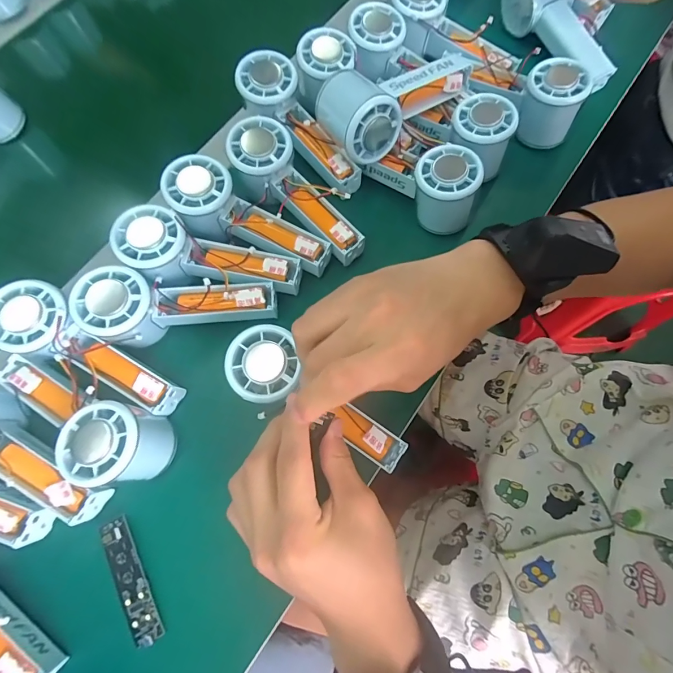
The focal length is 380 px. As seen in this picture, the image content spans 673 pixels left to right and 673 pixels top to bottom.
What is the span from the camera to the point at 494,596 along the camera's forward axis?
39.8 centimetres

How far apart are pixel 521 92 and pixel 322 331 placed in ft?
1.100

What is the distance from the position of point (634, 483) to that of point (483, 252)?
0.263 meters

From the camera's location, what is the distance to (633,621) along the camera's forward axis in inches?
11.71

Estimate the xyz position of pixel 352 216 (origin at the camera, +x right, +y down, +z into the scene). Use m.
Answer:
(0.018, -0.118, 0.374)

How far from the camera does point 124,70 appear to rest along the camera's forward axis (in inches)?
39.91

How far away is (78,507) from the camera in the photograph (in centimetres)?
30.2

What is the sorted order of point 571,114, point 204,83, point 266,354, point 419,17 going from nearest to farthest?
1. point 266,354
2. point 571,114
3. point 419,17
4. point 204,83

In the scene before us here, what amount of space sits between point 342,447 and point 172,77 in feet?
3.845

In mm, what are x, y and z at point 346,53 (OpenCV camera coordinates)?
(11, -274, 368)

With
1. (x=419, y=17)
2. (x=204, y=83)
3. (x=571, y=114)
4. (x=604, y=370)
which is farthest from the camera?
(x=204, y=83)

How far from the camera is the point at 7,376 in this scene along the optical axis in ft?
1.093

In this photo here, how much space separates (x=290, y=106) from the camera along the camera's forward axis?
376 mm

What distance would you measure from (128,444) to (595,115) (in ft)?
1.804

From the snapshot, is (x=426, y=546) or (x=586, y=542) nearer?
(x=586, y=542)

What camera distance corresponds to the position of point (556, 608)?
37.8cm

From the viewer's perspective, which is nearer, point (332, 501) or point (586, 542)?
point (332, 501)

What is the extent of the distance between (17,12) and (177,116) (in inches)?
26.03

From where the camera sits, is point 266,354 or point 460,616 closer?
point 266,354

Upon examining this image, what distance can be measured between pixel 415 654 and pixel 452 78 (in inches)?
17.84

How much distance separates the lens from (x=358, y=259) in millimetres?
369

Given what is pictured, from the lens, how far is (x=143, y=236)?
0.322 meters

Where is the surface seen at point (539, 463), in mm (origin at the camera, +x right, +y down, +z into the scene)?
(247, 154, 441)
